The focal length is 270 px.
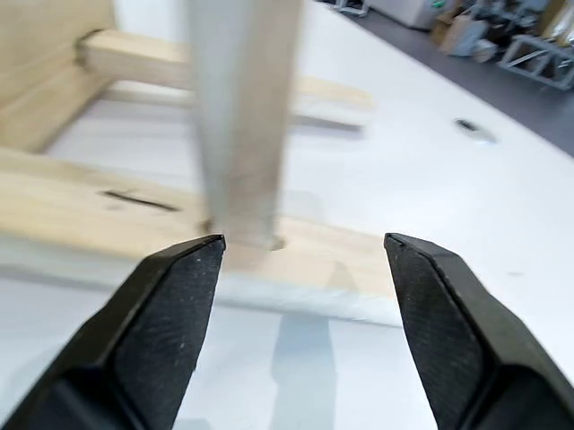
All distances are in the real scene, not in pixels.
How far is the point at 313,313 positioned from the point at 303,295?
13 mm

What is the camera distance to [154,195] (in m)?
0.118

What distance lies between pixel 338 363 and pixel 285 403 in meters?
0.028

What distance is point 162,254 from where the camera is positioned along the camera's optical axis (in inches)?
2.95

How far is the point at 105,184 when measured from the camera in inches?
4.60

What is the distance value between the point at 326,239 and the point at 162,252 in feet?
0.241

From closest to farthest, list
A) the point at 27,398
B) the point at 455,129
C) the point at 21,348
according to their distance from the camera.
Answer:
the point at 27,398 → the point at 21,348 → the point at 455,129

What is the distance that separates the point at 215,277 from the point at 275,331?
0.045 metres

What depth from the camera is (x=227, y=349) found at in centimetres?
11.5

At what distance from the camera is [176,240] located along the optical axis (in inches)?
4.14

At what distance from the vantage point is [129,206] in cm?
11.2

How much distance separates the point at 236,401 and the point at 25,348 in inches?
3.30

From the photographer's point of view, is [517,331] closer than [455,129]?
Yes

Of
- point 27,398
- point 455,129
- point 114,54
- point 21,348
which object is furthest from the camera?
point 455,129

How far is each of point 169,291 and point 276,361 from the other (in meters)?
0.068

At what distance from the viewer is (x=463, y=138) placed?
0.327m

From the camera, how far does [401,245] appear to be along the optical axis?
0.291 feet

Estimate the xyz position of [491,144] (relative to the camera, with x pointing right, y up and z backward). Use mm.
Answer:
(236, 102, -333)

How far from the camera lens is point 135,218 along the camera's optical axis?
0.109 m

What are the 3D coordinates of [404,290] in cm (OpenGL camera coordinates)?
(3.3, -1.9, -8.3)

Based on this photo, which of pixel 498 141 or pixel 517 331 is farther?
pixel 498 141

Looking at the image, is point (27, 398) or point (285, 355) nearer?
point (27, 398)

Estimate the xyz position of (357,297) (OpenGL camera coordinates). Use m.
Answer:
(0.028, -0.032, -0.125)
